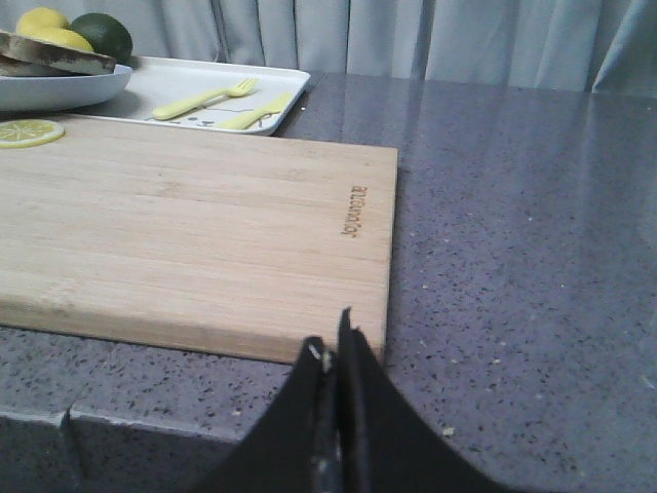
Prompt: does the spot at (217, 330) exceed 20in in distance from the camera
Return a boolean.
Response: False

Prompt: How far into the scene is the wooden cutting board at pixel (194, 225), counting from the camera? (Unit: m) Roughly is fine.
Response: 0.28m

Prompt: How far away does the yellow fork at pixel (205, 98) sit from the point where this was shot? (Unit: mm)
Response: 531mm

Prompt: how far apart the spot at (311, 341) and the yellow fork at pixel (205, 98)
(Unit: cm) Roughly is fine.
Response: 47cm

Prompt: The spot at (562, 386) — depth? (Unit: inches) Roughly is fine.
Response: 8in

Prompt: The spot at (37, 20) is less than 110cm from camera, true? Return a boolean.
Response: True

